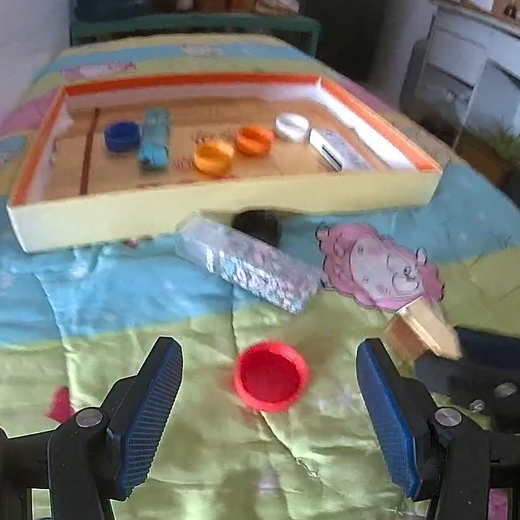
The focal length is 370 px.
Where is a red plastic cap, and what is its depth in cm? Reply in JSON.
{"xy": [271, 375], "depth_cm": 15.3}
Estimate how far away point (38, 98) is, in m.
0.376
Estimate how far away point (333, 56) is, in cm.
212.1
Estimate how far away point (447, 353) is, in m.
0.145
